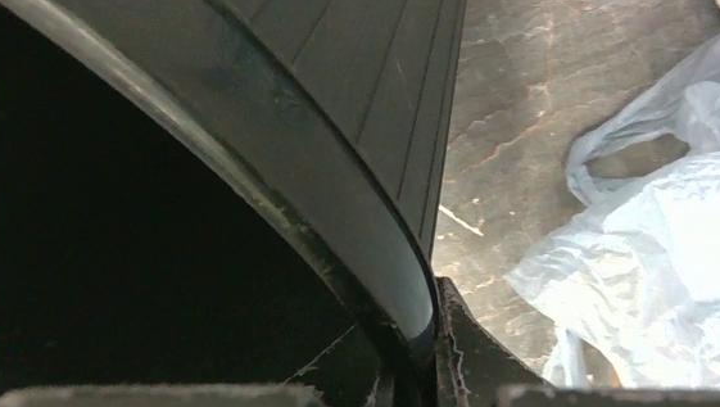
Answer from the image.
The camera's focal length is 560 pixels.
### please estimate depth for the spot at pixel (118, 239)
225 mm

### the camera and the spot at pixel (698, 355) less than 150 mm apart?
nope

### What's the depth of the spot at pixel (271, 4) in this frame?
93 mm

### Give the depth of the spot at pixel (558, 117) relative to the camera.
335 mm

### The spot at pixel (120, 1) — depth?
65 mm

### Could you estimate how far the spot at pixel (420, 374) is from the camera?
82 mm

### What's the depth to the spot at pixel (308, 220)?
76 mm

